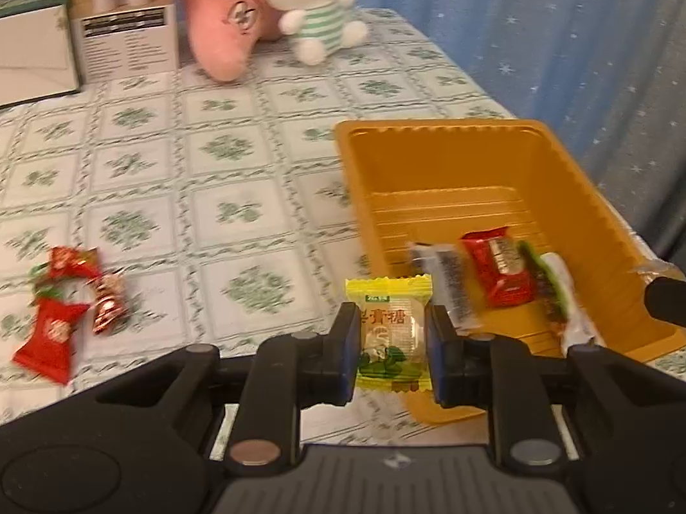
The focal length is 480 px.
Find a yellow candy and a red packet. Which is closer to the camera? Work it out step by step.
Yellow candy: at (389, 338), depth ≈ 14.7 cm
Red packet: at (498, 268), depth ≈ 36.7 cm
Depths: 14.7 < 36.7
Closer: yellow candy
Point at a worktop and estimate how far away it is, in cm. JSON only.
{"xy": [164, 203], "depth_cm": 40.1}
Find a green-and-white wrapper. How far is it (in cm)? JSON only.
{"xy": [556, 300], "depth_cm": 35.8}
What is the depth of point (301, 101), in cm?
55.2
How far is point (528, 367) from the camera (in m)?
0.09
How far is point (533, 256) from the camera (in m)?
0.38
